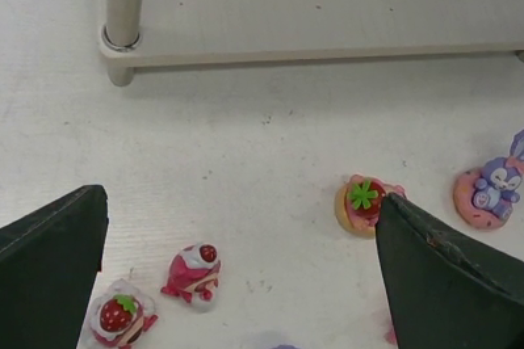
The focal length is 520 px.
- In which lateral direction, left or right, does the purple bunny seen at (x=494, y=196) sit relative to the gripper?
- Right
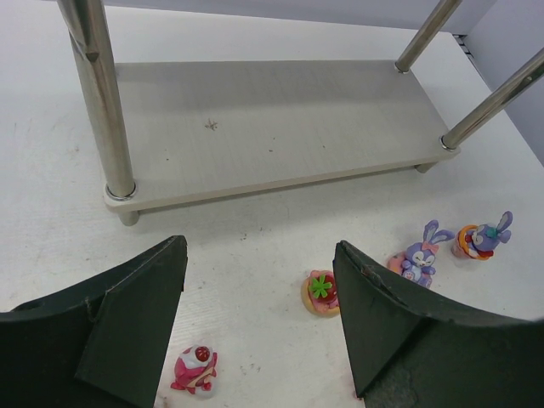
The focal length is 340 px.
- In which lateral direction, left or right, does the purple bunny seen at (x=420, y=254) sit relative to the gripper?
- Right
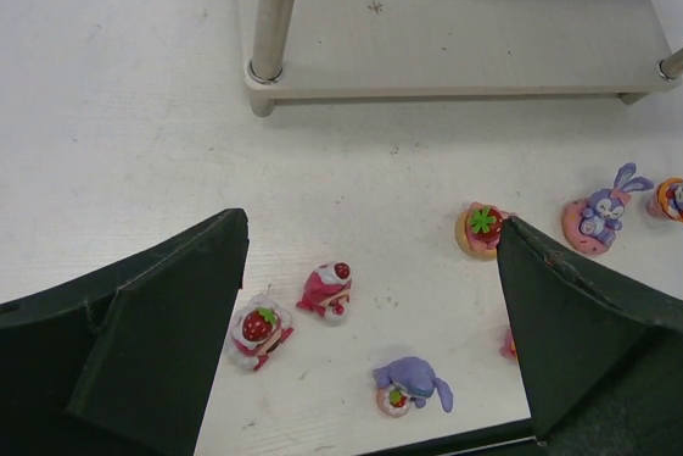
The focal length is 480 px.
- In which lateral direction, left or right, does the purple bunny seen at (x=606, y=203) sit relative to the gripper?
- Right
